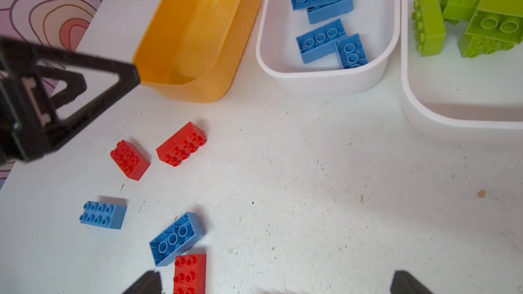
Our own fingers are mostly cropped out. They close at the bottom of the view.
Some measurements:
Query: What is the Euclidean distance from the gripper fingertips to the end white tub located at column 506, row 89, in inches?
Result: 12.4
